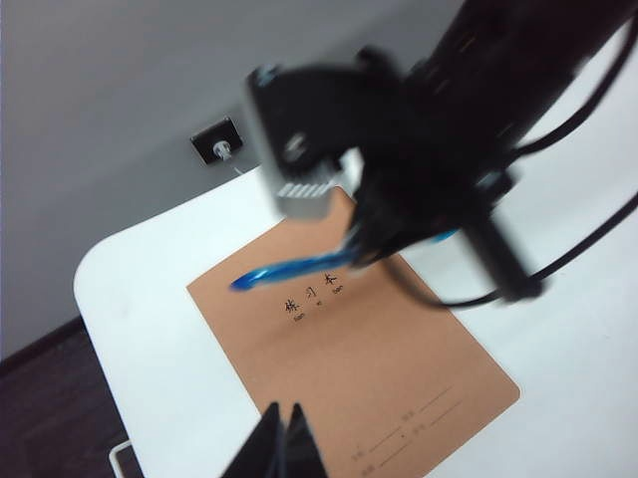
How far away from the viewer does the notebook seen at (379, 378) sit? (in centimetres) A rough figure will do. Approximately 37 centimetres
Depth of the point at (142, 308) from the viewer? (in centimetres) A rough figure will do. Approximately 44 centimetres
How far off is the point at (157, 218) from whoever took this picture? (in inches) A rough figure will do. Approximately 19 inches
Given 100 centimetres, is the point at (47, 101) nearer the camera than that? Yes
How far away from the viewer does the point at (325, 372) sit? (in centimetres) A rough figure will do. Approximately 38 centimetres
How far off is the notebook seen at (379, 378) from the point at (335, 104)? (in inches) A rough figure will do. Approximately 10 inches
